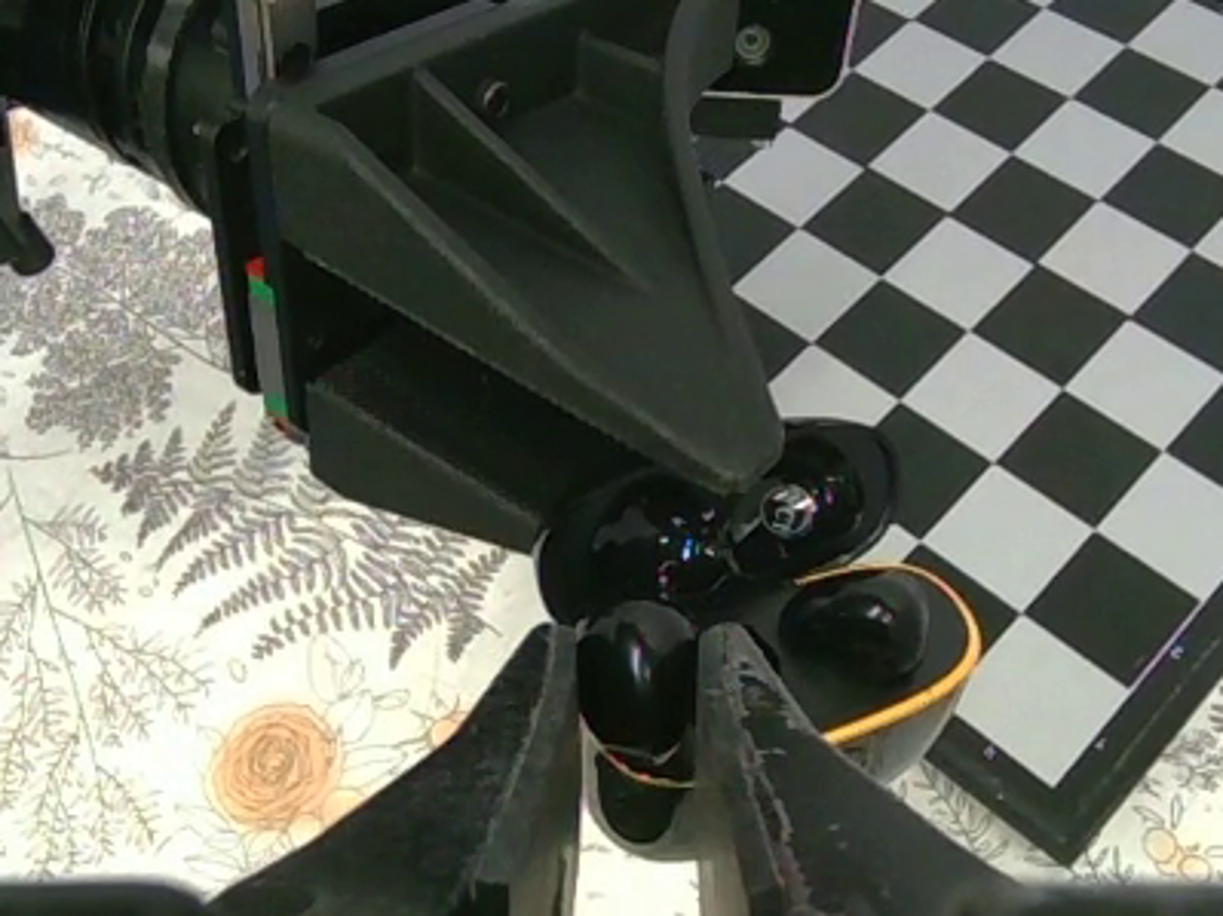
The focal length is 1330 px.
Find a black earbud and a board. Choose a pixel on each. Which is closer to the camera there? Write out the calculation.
Black earbud: at (853, 623), depth ≈ 16.7 cm
Board: at (1141, 240), depth ≈ 43.8 cm
Depths: 16.7 < 43.8
Closer: black earbud
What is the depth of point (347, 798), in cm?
38.8
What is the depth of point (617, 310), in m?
0.181
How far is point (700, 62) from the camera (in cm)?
22.5
